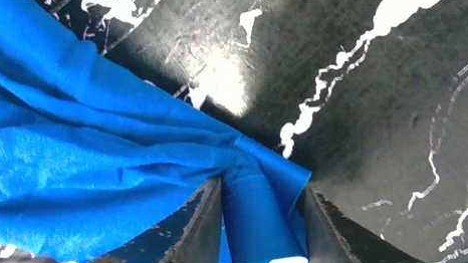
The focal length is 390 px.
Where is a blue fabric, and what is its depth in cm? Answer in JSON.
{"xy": [68, 155], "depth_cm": 13.7}
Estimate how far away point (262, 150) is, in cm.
14.9
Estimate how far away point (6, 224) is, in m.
0.15
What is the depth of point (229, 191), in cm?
13.8
